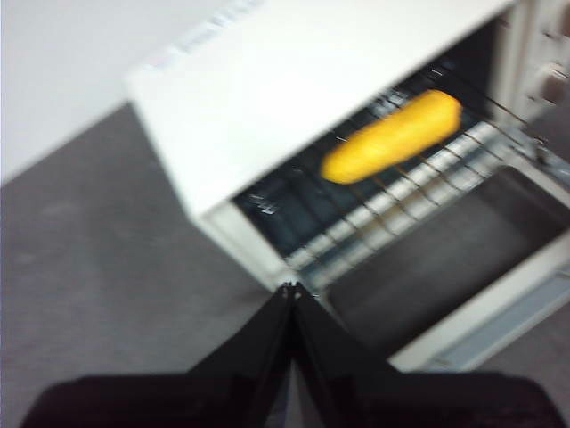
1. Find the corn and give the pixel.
(392,135)
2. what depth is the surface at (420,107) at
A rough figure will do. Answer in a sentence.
From the lens, the surface at (420,107) is about 33 cm away.
